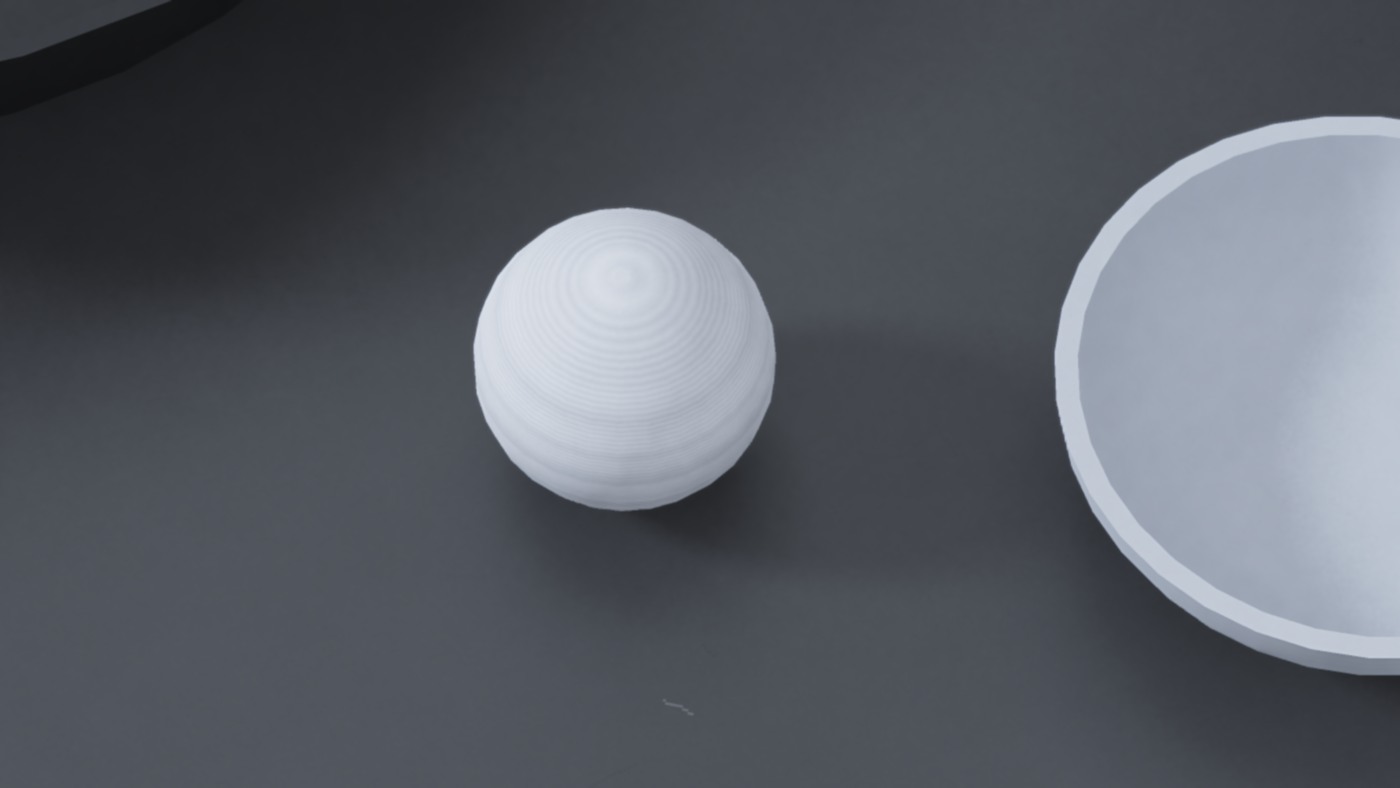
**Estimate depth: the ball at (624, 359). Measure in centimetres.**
62 cm

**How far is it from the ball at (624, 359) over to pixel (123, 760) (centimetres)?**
8 cm

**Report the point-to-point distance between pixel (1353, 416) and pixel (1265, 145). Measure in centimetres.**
4 cm

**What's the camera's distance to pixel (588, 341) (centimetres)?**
62 cm

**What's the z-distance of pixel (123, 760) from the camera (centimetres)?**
63 cm

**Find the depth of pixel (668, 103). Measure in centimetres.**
69 cm

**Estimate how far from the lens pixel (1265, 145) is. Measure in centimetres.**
65 cm

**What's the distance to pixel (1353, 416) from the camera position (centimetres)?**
65 cm

